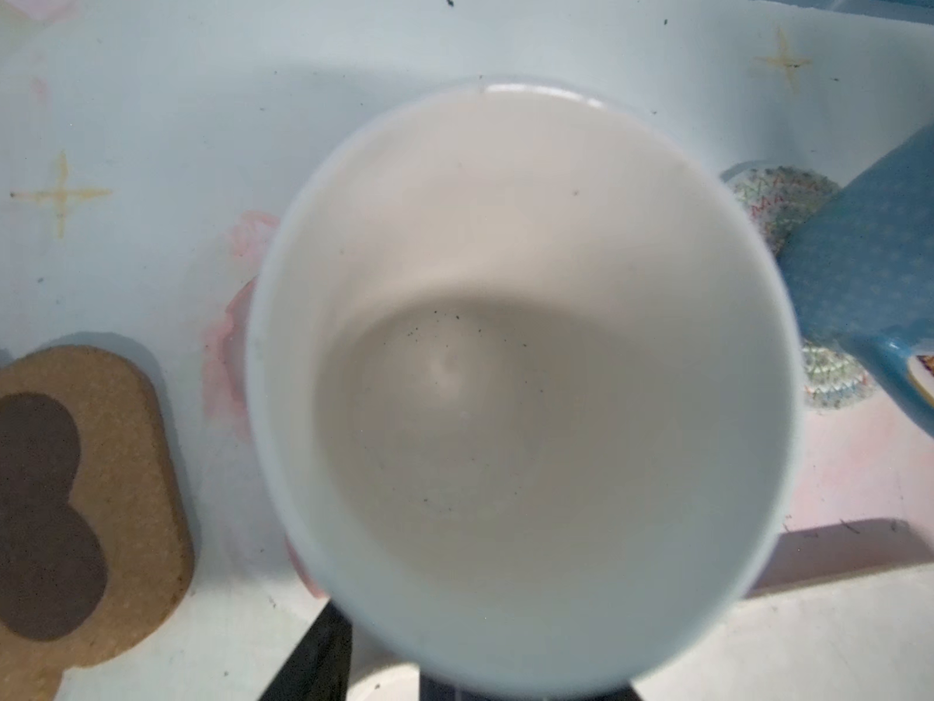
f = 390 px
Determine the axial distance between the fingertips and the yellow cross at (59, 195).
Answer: Around 3.4 inches.
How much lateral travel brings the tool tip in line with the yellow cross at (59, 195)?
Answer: Left 5.1 inches.
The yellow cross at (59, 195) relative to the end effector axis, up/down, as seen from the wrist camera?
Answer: Up 3.2 inches.
